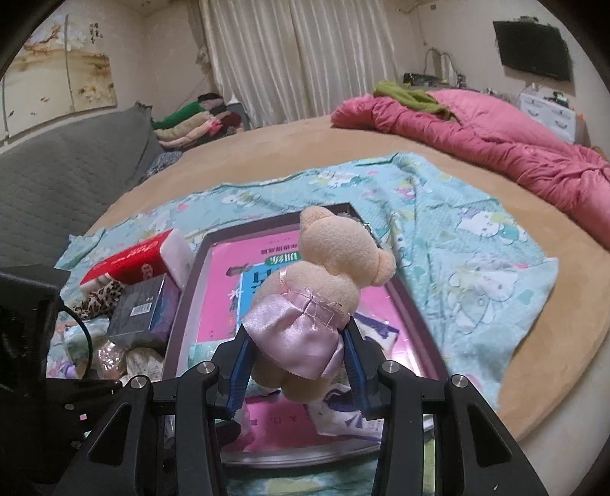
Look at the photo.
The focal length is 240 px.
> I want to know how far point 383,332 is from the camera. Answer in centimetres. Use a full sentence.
The image puts point 383,332 at a depth of 17.4 centimeters.
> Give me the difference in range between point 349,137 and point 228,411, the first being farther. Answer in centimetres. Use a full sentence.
Behind point 228,411, at a greater camera distance, sits point 349,137, by 76.8 centimeters.
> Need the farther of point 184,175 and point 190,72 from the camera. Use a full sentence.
Comparing how far point 184,175 and point 190,72 are from the camera, the farther is point 190,72.
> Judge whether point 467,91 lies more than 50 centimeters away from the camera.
yes
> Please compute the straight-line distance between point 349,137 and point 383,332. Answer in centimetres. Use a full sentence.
In the real scene, point 349,137 and point 383,332 are separated by 86.7 centimeters, point to point.
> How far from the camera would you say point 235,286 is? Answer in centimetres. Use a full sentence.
Looking through the camera, point 235,286 is about 28.2 centimeters away.
